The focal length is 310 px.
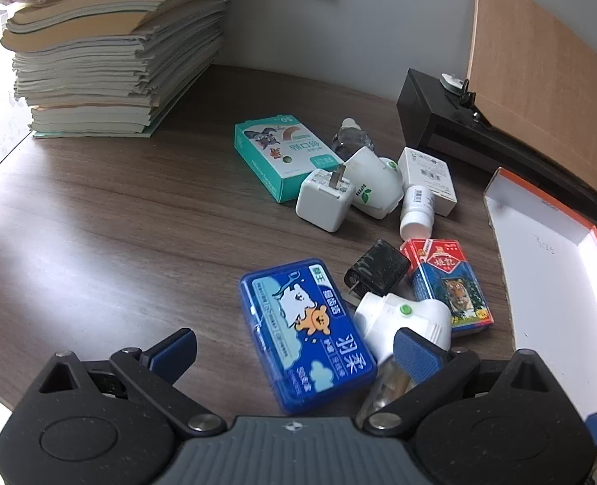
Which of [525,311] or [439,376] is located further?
[525,311]

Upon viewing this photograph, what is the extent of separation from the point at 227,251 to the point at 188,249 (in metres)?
0.031

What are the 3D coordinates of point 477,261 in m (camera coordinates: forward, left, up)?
(0.274, -0.182, -0.018)

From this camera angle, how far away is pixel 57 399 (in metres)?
0.052

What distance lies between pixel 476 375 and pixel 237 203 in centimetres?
23.2

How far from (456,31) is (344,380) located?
1.789ft

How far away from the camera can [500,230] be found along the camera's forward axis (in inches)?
12.35

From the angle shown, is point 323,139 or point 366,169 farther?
point 323,139

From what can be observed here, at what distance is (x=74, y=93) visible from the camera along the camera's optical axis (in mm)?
250

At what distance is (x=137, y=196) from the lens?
0.256 metres

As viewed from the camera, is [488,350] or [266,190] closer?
[488,350]

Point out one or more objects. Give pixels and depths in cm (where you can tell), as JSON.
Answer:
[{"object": "white pill bottle", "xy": [417, 211], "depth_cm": 25.9}, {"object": "teal bandage box", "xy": [279, 153], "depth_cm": 27.2}, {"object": "blue tissue case", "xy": [308, 334]}, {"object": "white charger", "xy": [324, 200], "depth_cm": 24.1}, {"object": "tiger", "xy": [449, 284], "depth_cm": 22.6}, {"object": "black charger", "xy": [378, 272], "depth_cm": 21.8}]

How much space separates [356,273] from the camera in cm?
21.8

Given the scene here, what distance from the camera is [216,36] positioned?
16.17 inches

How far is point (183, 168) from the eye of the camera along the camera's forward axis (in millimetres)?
289

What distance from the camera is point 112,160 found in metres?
0.283

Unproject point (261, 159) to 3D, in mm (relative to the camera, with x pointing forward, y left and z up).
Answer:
(271, 33, 76)

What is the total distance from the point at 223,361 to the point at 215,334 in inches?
0.78
